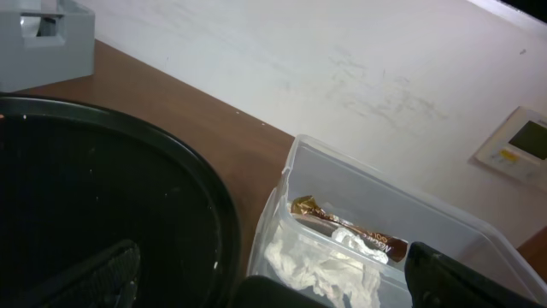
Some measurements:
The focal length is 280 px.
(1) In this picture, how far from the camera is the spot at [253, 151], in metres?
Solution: 0.512 metres
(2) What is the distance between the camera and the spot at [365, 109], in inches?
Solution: 23.4 inches
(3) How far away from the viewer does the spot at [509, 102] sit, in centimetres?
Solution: 54.1 centimetres
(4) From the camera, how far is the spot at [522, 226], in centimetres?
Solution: 65.2 centimetres
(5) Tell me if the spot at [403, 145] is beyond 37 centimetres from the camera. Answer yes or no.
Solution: yes
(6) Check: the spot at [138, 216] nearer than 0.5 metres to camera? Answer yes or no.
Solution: yes
